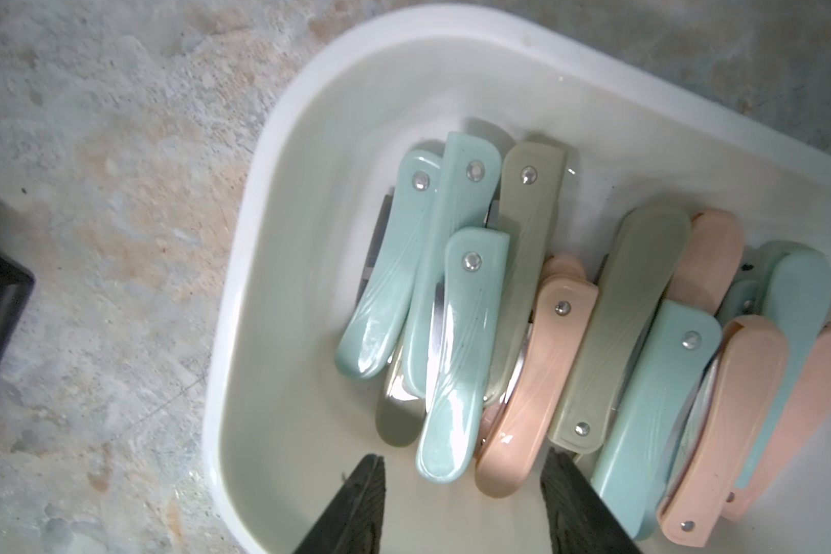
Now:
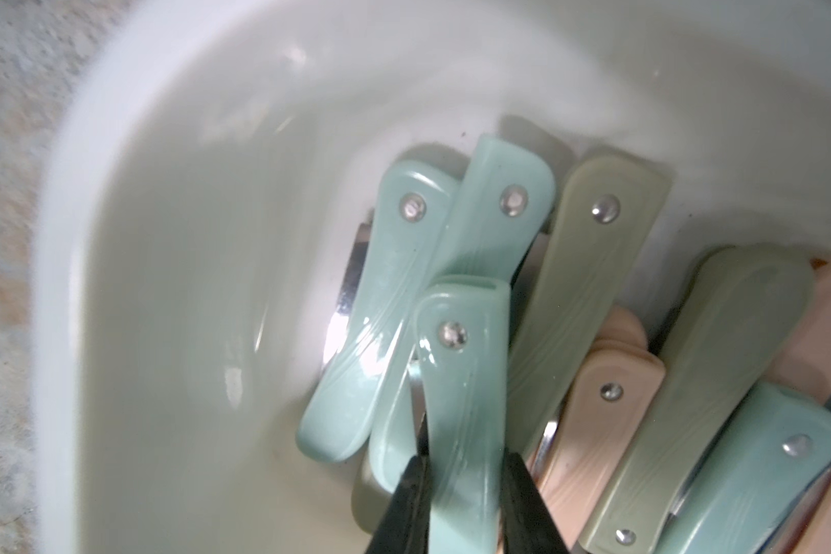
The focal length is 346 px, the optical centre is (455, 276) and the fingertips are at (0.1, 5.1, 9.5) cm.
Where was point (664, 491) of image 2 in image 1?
[606, 388]
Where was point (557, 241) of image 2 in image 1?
[503, 197]
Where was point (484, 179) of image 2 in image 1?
[454, 159]
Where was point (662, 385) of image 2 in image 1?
[597, 302]
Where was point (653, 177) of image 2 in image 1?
[556, 152]
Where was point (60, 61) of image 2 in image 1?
[192, 91]
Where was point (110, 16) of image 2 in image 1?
[227, 62]
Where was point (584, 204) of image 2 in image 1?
[516, 172]
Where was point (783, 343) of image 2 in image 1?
[674, 268]
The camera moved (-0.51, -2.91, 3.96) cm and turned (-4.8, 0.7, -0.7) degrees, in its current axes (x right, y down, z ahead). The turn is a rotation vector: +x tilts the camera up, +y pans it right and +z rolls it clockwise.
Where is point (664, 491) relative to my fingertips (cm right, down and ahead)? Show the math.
Match in image 1: (606, 388)
Lens distortion: small
Corrected for the turn = (606, 388) rotated by (4.8, -0.7, 0.7) degrees = (596, 358)
Shift in y = 358 − 491 = -133 px
Pixels from centre = 358 − 276 = 82 px
Depth = (focal length × move down − pixels from centre × move ahead) ÷ shift = (346 × (-2.91) − 82 × 3.96) ÷ (-133) = (-1006.86 − 324.72) ÷ (-133) = -1331.58 ÷ (-133) = 10.0 cm
Right of the camera ≈ 6.0 cm
Down from the camera ≈ 5.8 cm
From the fingertips = (right, down, depth) − fingertips = (6.0, 5.8, 10.0) − (0.1, 5.1, 9.5) = (5.9, 0.7, 0.5) cm
If I closed now, would that point be between the fingertips? no
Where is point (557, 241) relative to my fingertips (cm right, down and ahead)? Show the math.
Match in image 1: (503, 197)
Lens distortion: small
Corrected for the turn = (503, 197) rotated by (4.8, -0.7, 0.7) degrees = (501, 167)
Shift in y = 167 − 241 = -74 px
Pixels from centre = 167 − 276 = -109 px
Depth = (focal length × move down − pixels from centre × move ahead) ÷ shift = (346 × (-2.91) − (-109) × 3.96) ÷ (-74) = (-1006.86 − (-431.64)) ÷ (-74) = -575.22 ÷ (-74) = 7.8 cm
Right of the camera = (x − centre x) × depth ÷ focal length = (557 − 455) × 7.8 ÷ 346 = 2.3 cm
Down from the camera = (y − centre y) × depth ÷ focal length = (241 − 276) × 7.8 ÷ 346 = -0.8 cm
From the fingertips = (right, down, depth) − fingertips = (2.3, -0.8, 7.8) − (0.1, 5.1, 9.5) = (2.2, -5.9, -1.7) cm
If I closed now, would that point be between the fingertips? no
